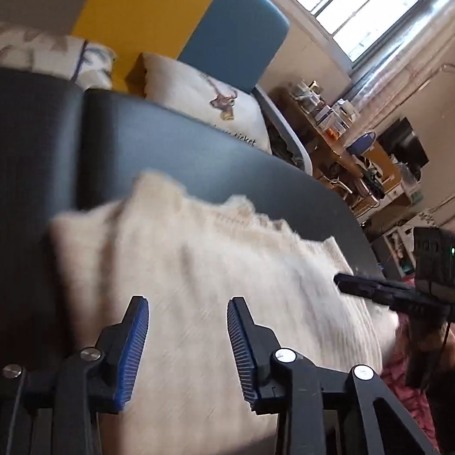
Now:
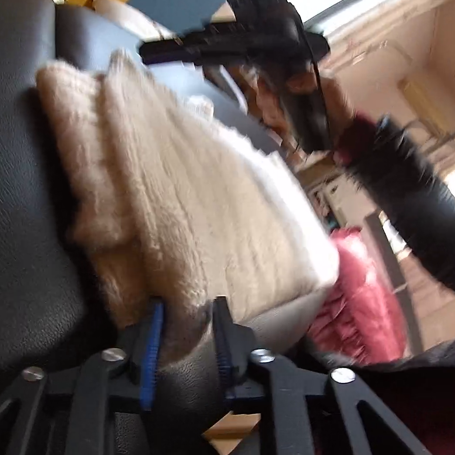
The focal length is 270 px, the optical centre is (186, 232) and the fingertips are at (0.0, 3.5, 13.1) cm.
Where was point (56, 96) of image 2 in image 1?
[63, 256]
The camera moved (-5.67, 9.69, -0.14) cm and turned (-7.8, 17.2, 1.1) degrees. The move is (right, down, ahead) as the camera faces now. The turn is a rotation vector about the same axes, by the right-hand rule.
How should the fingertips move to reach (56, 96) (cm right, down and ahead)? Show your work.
Same point in image 1: (63, 256)
Lens distortion: too large to triangulate
Estimated depth ≈ 14.6 cm
Right of the camera ≈ -8.6 cm
Down from the camera ≈ -9.0 cm
Offset = (right, down, depth) − fingertips = (-8.6, -9.0, 14.6) − (0.0, 3.5, 13.1) = (-8.6, -12.5, 1.5) cm
Between the fingers? no
